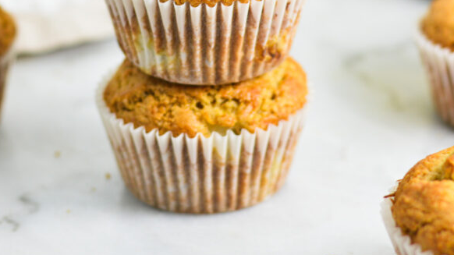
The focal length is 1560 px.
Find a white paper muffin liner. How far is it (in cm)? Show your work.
Pixel: (207, 32)
Opposite edges: (117, 35), (294, 30)
Apparent size = √((294 − 117)² + (35 − 30)²) = 177 px
True size ≈ 5.8 cm
Distance = focal length × true size / apparent size = 1560 × 5.8 / 177 = 51.1 cm
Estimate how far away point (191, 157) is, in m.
0.520
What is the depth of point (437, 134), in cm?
58.4
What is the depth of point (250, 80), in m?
0.528
